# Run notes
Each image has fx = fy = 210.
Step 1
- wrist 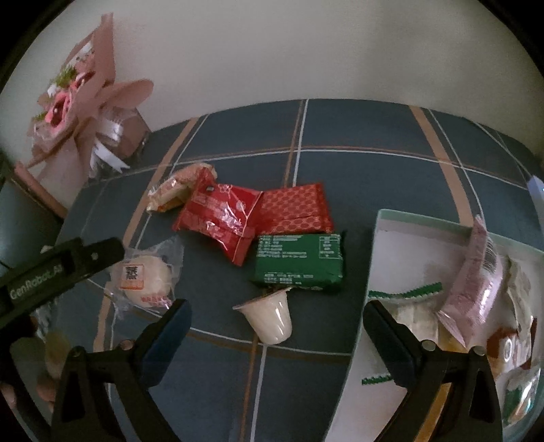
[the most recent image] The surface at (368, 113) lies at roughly 26 cm from the camera.
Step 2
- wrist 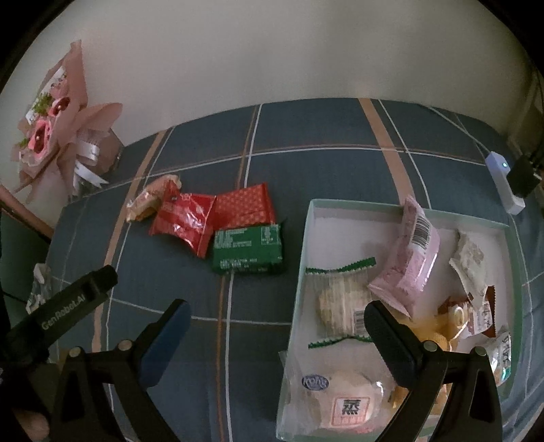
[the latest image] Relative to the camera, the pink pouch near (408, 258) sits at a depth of 14 cm.
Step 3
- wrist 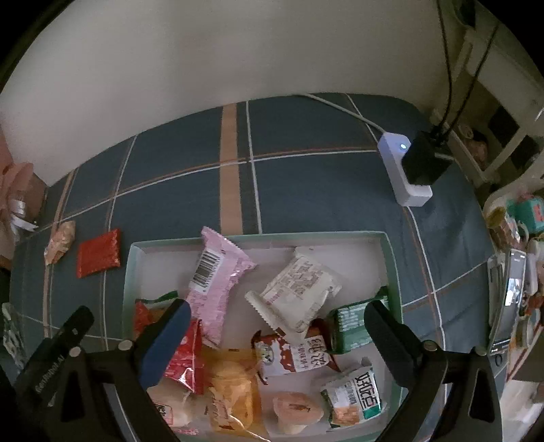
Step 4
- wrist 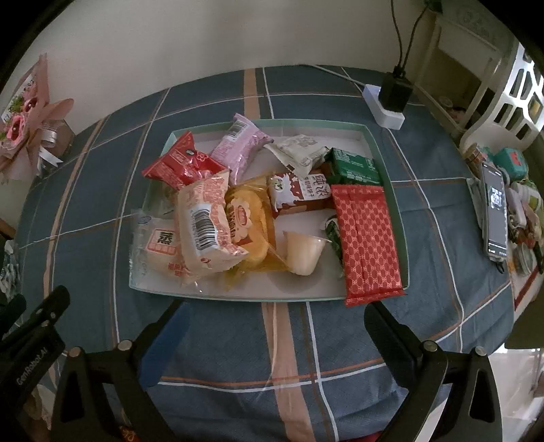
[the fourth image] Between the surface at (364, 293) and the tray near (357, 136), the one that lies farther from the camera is the tray near (357, 136).
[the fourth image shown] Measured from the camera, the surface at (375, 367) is 17 cm away.
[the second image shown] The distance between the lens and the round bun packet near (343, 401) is 11 cm.
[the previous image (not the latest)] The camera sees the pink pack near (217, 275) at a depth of 17 cm.
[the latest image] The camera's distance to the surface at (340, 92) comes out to 33 cm.
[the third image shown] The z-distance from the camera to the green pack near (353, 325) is 15 cm.
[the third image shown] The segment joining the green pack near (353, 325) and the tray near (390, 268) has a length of 8 cm.
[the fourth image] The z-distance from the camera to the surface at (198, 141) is 27 cm.
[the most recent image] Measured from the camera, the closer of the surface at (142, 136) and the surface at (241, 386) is the surface at (241, 386).
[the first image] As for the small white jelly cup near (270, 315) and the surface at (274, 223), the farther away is the surface at (274, 223).
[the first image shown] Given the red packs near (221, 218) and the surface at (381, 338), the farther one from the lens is the red packs near (221, 218).
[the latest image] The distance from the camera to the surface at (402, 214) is 23 cm.
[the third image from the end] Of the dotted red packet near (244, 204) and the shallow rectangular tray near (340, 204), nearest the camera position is the shallow rectangular tray.
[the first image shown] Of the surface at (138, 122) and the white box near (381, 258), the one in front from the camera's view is the white box near (381, 258).
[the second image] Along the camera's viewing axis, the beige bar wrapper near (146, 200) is 24 cm out.
